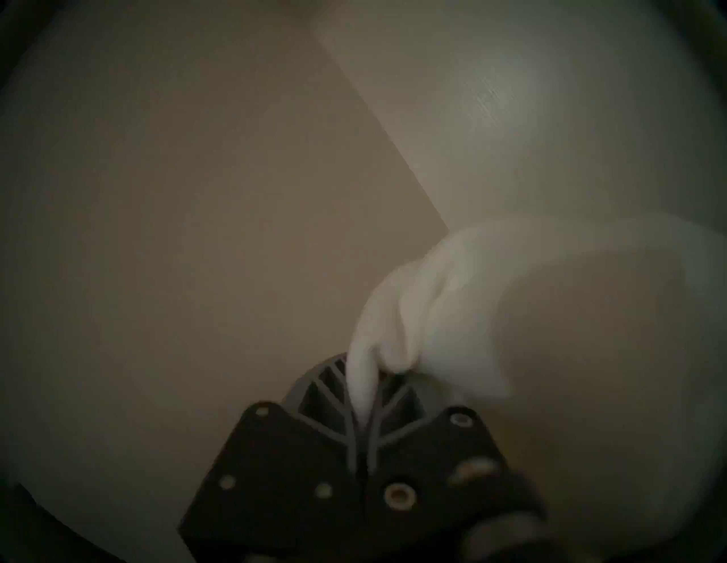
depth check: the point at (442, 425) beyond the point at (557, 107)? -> no
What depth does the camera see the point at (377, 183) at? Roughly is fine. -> about 36 centimeters
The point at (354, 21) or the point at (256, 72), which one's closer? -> the point at (256, 72)
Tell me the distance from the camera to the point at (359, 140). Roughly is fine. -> about 36 centimeters
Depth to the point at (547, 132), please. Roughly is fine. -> about 30 centimeters
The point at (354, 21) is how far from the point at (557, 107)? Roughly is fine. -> about 32 centimeters
